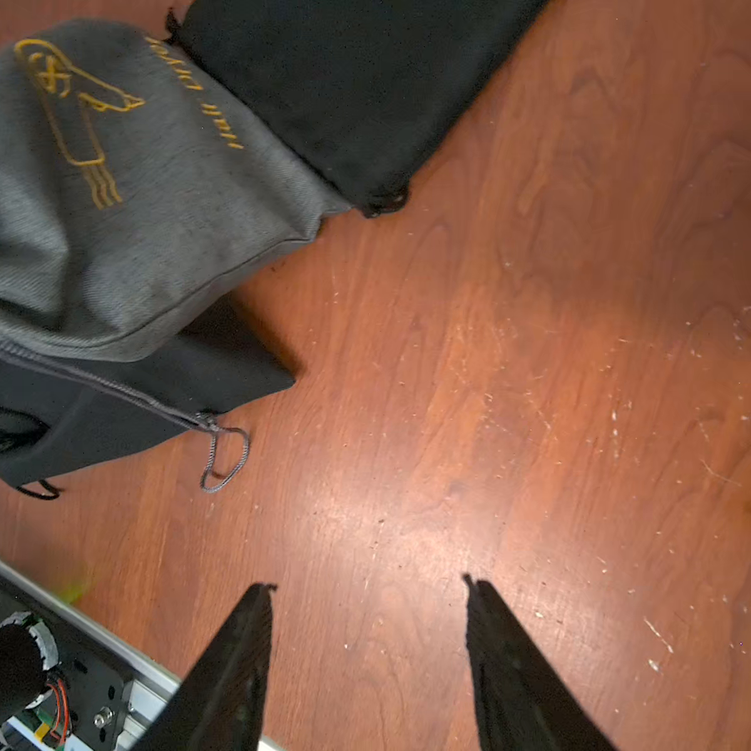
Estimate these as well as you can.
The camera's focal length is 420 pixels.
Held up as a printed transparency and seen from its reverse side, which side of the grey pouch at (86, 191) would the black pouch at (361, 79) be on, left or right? left
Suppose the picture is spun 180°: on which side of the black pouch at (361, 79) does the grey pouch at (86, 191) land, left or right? right
